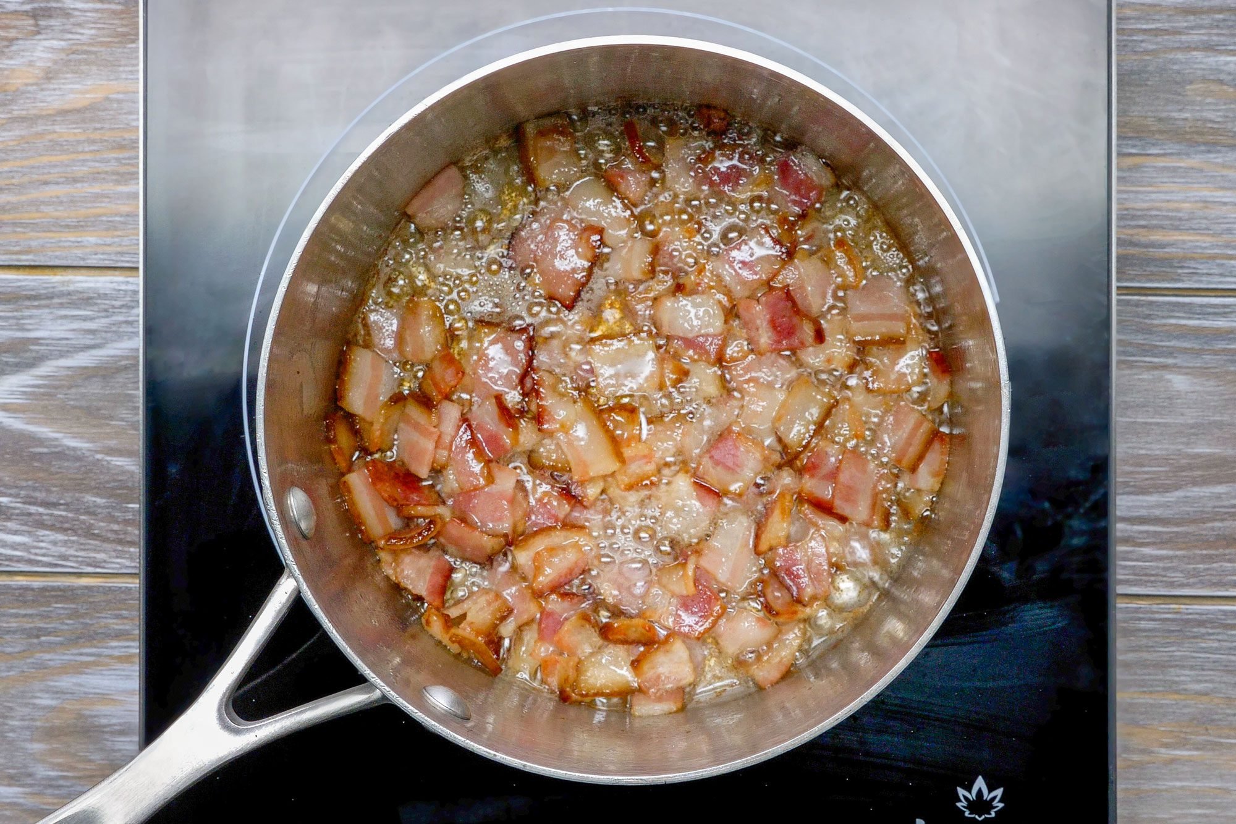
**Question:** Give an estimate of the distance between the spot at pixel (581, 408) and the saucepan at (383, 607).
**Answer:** 8.0 centimetres

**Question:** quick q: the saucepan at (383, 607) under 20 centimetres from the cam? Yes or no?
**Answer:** No

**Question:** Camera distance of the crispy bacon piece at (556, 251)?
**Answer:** 30.9 centimetres

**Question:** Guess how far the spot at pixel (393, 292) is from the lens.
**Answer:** 31.8 centimetres

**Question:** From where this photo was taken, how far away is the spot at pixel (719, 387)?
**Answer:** 31.8 centimetres

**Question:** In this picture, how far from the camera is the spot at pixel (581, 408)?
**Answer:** 31.2 centimetres

